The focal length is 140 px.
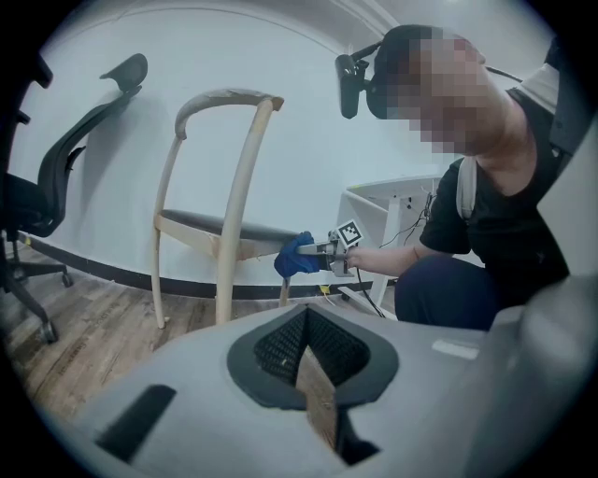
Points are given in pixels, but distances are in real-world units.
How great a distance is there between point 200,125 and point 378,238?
4.868 ft

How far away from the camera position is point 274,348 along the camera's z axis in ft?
0.215

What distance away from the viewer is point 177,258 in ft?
1.796

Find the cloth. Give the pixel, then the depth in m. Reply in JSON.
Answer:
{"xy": [294, 257], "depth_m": 0.408}

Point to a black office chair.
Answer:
(57, 187)

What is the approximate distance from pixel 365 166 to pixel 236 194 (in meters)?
1.120

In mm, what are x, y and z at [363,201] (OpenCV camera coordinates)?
(467, -275, 1009)

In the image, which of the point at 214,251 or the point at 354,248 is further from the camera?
the point at 354,248

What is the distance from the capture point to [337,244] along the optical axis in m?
0.388

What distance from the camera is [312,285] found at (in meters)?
0.908

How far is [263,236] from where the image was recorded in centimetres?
29.3

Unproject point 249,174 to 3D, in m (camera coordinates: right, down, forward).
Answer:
(-0.085, -0.102, 0.208)

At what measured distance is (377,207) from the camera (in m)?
1.090

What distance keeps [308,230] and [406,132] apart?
1911 mm

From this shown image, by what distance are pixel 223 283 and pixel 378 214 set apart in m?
1.252

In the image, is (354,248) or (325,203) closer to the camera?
(354,248)

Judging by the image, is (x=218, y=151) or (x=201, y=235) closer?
(x=201, y=235)

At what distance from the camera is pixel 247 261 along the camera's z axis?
0.707m

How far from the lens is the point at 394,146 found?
3.865ft
